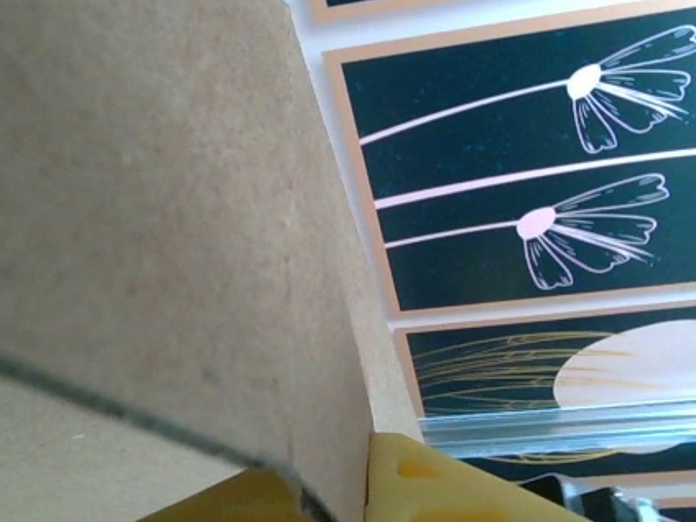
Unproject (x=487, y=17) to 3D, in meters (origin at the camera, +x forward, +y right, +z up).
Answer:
(0.413, 0.090, 0.157)

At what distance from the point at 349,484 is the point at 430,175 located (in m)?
0.46

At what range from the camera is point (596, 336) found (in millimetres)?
711

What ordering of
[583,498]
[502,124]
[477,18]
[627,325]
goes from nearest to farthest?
[583,498] < [477,18] < [502,124] < [627,325]

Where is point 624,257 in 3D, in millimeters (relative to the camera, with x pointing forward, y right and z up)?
(605, 257, 3)

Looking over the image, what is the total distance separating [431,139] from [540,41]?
0.11 meters

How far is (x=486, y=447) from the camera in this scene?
2.813 feet

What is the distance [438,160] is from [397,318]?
22.5 centimetres

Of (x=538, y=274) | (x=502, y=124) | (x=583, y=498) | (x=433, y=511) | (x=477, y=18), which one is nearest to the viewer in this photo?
(x=433, y=511)

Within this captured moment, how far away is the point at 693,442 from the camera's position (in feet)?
2.70

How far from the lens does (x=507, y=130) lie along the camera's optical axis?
487 millimetres

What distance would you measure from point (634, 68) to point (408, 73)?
15.5 cm

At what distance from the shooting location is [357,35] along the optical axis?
42.4 centimetres

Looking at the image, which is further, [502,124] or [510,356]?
[510,356]

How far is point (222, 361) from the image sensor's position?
65mm

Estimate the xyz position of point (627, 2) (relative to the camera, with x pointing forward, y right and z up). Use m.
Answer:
(0.404, 0.177, 0.164)

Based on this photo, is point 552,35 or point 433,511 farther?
point 552,35

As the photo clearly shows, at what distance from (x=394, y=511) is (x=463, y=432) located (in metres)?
0.83

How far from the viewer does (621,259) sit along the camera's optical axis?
23.92 inches

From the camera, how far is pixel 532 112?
474 millimetres

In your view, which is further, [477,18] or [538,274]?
[538,274]

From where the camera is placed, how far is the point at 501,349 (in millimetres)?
736

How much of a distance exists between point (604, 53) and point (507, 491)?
1.394ft
